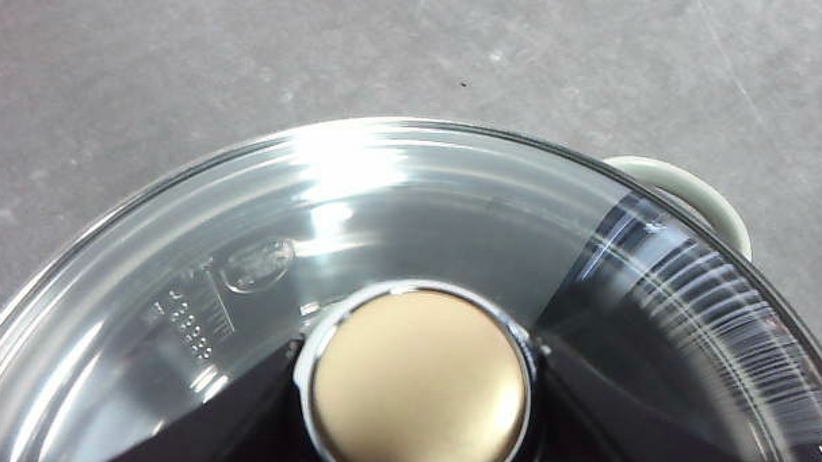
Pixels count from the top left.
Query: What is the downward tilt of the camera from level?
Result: 56°
